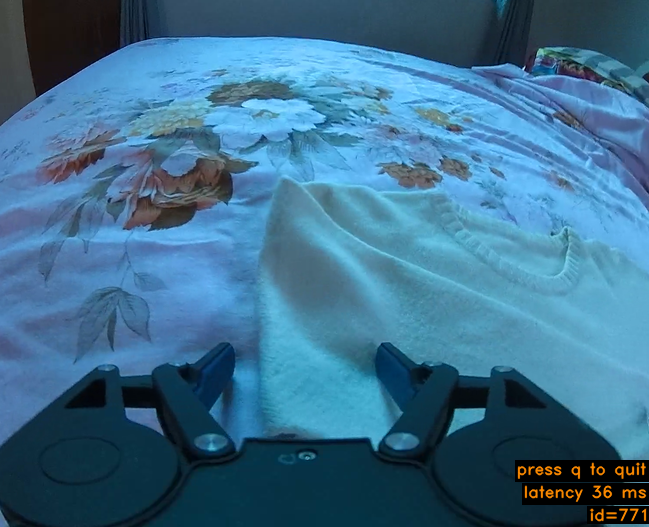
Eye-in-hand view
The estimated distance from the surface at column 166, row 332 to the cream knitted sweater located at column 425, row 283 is 6.0in.
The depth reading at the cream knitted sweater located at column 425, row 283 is 7.5in.
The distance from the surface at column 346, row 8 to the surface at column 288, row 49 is 36.8in.
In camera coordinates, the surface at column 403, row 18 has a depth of 49.1in.
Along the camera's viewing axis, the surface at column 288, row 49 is 26.4in out.
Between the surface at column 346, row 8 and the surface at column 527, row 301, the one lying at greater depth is the surface at column 346, row 8.
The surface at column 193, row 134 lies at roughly 11.7in from the camera.
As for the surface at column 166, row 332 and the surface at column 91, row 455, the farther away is the surface at column 166, row 332.
